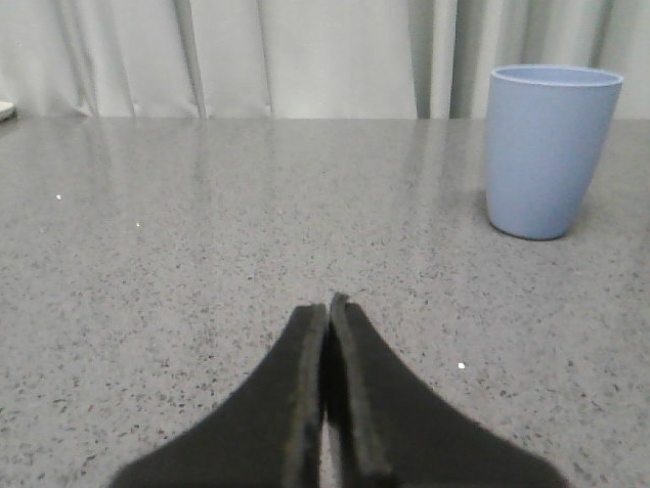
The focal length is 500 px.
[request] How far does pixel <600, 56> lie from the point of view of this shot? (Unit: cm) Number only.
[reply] 68.0
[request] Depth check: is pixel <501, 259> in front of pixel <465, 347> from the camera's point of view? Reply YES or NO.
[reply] NO
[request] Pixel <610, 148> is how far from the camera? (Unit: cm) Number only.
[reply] 54.2
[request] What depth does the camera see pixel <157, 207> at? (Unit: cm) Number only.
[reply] 39.9
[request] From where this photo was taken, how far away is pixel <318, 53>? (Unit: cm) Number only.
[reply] 63.8
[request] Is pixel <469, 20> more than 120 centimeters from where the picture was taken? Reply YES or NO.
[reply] NO
